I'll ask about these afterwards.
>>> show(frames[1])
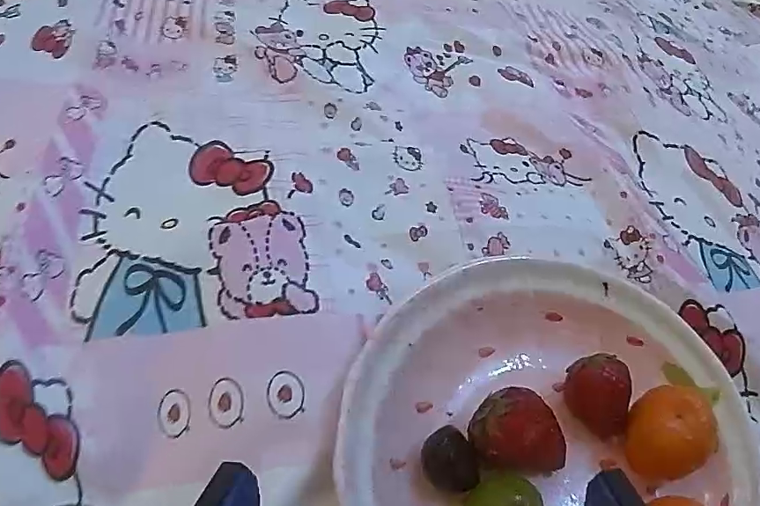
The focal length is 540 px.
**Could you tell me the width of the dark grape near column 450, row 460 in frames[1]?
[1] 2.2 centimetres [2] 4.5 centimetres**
[1]

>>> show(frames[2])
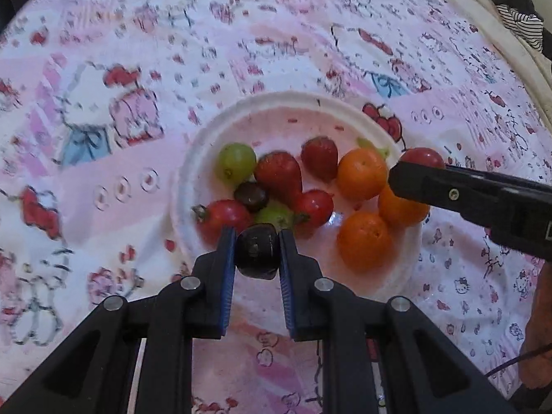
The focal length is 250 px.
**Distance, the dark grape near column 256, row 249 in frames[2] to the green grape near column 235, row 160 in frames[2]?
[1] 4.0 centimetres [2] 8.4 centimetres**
[2]

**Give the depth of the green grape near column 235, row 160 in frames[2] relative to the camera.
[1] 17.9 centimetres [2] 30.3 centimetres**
[1]

